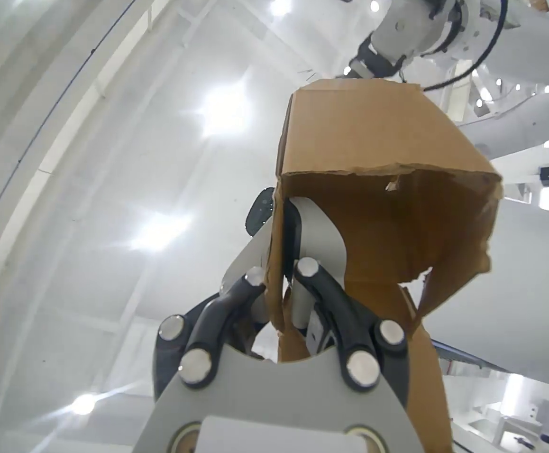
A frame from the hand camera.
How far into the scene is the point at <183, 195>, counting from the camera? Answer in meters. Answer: Roughly 3.877 meters from the viewpoint.
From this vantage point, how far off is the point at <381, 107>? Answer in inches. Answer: Looks like 4.3 inches.
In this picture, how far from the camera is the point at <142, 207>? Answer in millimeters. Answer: Depth: 3802 millimeters.
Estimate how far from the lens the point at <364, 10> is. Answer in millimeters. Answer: Looks like 3904 millimeters.
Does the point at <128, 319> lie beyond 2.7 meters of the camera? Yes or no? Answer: Yes
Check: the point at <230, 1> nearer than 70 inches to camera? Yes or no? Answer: No
